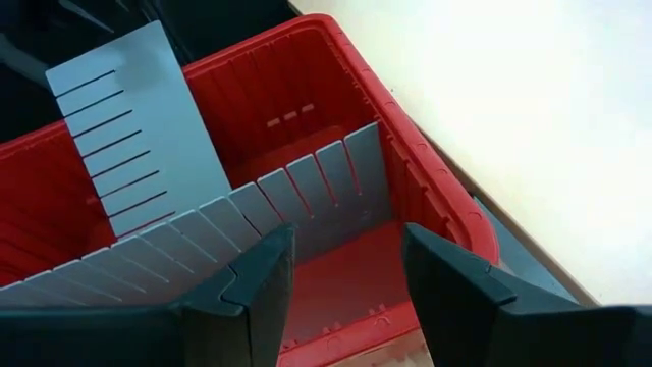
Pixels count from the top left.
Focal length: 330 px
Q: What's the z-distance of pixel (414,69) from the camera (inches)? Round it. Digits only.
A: 25
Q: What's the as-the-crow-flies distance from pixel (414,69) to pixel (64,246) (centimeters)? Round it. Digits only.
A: 69
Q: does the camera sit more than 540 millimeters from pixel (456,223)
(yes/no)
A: no
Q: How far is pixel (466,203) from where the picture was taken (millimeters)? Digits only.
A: 242
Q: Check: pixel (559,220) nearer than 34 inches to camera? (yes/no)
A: yes
